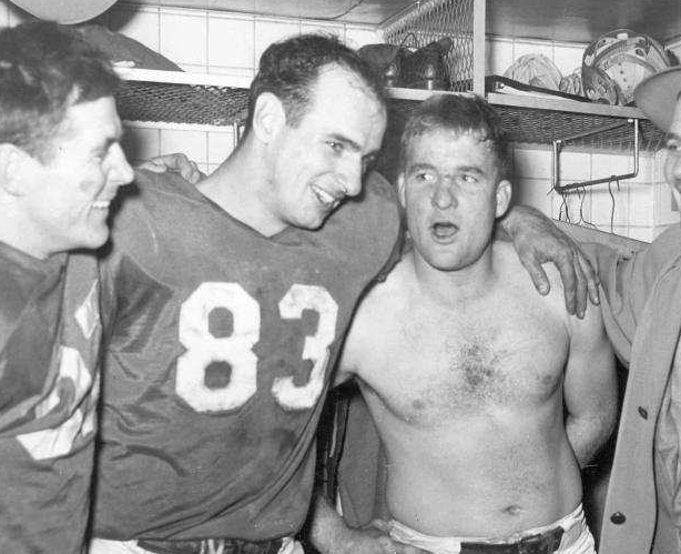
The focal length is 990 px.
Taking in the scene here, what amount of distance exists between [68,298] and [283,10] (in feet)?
6.45

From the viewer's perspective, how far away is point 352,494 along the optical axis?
8.86 feet

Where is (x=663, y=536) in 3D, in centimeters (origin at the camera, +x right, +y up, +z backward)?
(71, -57, -211)

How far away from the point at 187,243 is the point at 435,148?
0.68 meters

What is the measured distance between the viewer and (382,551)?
7.47 ft

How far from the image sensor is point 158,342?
6.18ft

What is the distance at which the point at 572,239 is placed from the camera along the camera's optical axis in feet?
8.08

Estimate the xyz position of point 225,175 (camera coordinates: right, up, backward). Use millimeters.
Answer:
(-227, 200, -2004)

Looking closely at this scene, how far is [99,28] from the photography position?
9.08 ft

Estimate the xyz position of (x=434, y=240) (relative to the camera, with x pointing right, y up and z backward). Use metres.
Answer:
(0.21, 0.08, -2.26)

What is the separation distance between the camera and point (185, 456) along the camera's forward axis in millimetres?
1930

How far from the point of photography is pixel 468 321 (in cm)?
234

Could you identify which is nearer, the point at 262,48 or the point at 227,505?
the point at 227,505

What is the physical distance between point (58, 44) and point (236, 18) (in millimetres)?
1898

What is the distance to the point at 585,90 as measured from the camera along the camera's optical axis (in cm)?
321

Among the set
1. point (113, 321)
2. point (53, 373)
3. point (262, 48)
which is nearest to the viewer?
point (53, 373)

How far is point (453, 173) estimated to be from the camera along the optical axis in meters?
2.28

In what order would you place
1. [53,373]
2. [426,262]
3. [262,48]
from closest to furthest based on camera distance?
[53,373], [426,262], [262,48]

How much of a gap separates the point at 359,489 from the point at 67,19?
138 cm

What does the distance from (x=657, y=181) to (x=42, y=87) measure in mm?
2764

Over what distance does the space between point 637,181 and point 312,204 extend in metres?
2.19

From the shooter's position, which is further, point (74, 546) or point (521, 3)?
point (521, 3)

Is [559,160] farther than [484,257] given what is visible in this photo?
Yes
